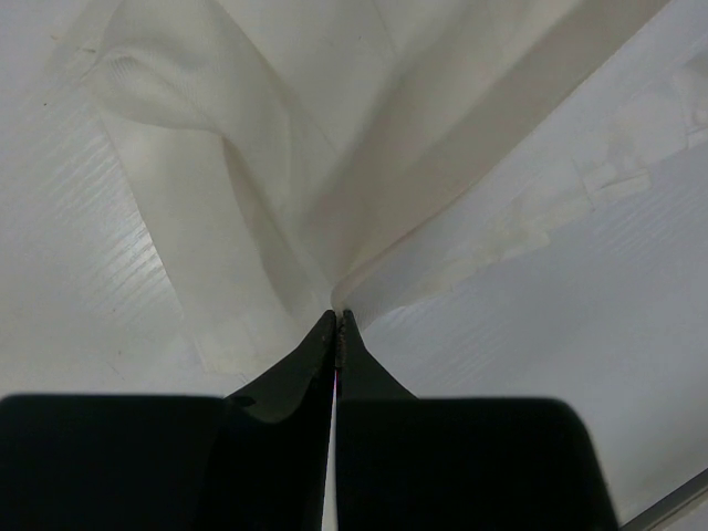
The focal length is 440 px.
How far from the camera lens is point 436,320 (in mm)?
220

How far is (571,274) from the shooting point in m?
0.221

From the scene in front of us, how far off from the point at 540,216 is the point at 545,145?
3.3 centimetres

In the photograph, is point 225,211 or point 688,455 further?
point 688,455

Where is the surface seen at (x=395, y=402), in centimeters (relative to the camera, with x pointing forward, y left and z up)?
(3.4, -0.3, -1.0)

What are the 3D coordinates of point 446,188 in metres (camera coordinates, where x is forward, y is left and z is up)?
(0.188, -0.040, 0.035)

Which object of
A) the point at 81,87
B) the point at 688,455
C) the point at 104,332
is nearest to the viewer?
the point at 81,87

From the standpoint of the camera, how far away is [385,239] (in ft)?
0.636

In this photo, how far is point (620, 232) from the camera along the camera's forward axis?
216 millimetres

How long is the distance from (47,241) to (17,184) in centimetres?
2.5

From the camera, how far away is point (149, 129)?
171 mm

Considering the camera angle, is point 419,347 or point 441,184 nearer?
point 441,184

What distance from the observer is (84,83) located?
0.536 feet

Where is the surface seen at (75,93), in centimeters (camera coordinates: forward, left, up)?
(16.4, 10.6, 6.7)

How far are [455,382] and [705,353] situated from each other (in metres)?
0.152

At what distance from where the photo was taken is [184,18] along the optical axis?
0.513 feet

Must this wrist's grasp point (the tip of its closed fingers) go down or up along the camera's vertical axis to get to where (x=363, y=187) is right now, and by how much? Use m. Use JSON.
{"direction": "up", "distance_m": 0.052}

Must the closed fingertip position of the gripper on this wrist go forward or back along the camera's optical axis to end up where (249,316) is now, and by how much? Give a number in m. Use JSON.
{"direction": "forward", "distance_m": 0.053}

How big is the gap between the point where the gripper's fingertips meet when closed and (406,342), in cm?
8.2

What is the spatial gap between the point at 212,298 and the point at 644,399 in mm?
255

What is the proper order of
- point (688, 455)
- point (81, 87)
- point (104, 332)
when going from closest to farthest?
point (81, 87) → point (104, 332) → point (688, 455)

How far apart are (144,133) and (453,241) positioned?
0.444 feet

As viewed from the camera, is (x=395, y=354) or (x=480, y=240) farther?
(x=395, y=354)

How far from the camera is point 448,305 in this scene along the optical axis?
0.218 meters

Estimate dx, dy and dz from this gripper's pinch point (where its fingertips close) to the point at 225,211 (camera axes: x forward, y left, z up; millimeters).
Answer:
(35, 49, 41)

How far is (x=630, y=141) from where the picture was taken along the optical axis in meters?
0.197

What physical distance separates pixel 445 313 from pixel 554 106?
10.6 cm
